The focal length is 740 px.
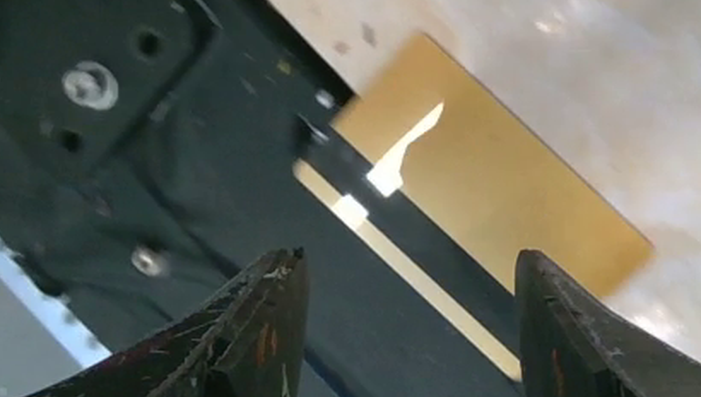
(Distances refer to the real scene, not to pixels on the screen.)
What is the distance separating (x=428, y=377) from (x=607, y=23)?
11.1 centimetres

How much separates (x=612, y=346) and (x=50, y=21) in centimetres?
18.5

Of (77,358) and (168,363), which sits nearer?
(168,363)

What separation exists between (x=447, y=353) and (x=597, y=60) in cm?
9.2

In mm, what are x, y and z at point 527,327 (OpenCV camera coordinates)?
(32, 23, 133)

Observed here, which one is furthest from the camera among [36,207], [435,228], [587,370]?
[36,207]

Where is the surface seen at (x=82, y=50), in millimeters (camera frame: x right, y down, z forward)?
(-75, -42, 216)

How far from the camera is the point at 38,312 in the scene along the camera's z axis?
251 millimetres

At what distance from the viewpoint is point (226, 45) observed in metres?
0.21

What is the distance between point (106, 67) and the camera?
21.5 centimetres

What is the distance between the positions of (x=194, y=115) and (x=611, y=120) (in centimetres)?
11.6

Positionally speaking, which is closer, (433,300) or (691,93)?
(691,93)

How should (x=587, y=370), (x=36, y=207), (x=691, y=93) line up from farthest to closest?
(x=36, y=207), (x=691, y=93), (x=587, y=370)

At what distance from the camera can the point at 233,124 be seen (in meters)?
0.21

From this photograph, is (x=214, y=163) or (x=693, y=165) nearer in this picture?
(x=693, y=165)

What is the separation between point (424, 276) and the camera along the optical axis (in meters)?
0.21

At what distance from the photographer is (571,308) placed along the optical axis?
106 mm

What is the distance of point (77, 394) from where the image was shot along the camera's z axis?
0.08 metres

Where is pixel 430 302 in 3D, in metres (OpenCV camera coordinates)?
(0.023, 0.029, 0.209)

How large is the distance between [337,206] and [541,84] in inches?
2.60

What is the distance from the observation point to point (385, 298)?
0.701ft

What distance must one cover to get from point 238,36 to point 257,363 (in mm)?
119

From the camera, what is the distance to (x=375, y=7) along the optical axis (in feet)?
0.63
